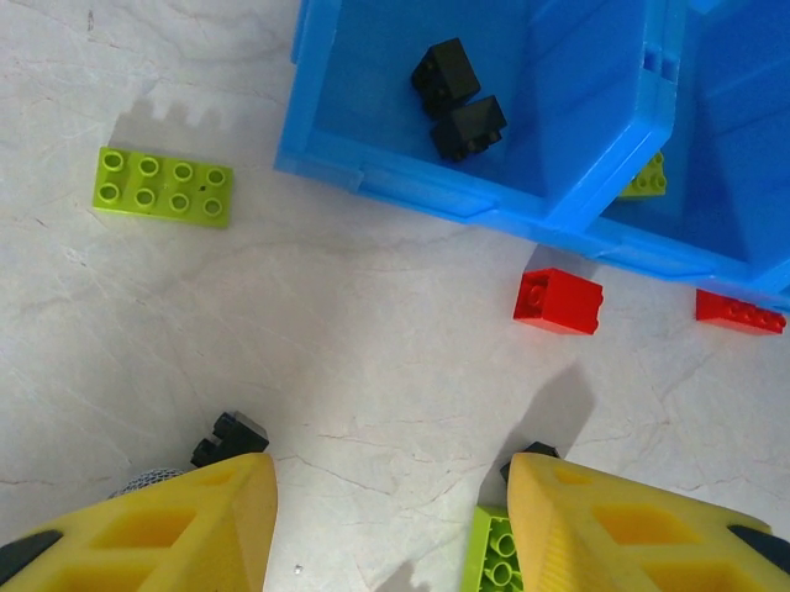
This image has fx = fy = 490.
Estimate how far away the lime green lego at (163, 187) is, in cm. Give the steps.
True size ≈ 3.2 cm
Endpoints: (159, 218), (168, 157)
Size in pixels = √((168 − 159)² + (218 − 157)²) = 62 px
Distance from the camera = focal length × true size ÷ size in pixels = 490 × 3.2 ÷ 62 = 25.3 cm
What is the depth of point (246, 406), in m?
0.26
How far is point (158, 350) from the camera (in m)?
0.25
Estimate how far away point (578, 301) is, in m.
0.29
